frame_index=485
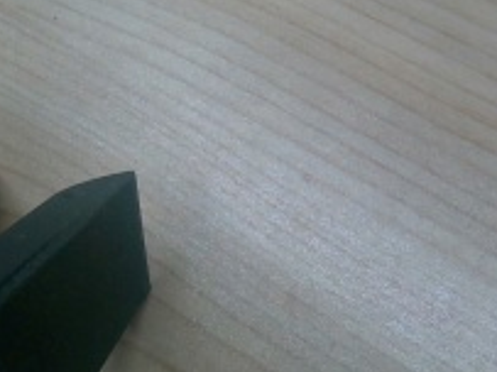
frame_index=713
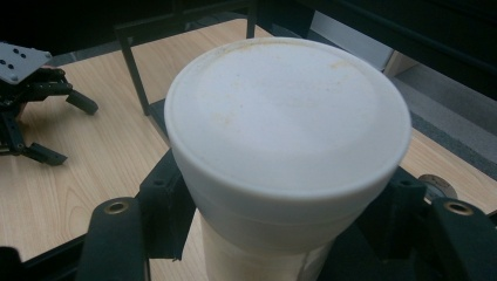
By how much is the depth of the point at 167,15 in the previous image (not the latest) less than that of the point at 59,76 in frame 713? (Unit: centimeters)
21.9 centimeters
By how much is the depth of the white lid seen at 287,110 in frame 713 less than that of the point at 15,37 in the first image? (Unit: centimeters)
7.6 centimeters
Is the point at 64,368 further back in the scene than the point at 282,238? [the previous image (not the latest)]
No
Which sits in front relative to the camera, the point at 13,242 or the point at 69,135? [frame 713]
The point at 13,242
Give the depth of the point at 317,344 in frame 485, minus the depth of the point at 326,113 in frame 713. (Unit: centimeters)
3.3 centimeters
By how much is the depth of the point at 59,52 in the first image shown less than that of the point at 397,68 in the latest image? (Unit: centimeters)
140.8 centimeters
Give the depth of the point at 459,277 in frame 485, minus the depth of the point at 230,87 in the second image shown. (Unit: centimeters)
2.8 centimeters
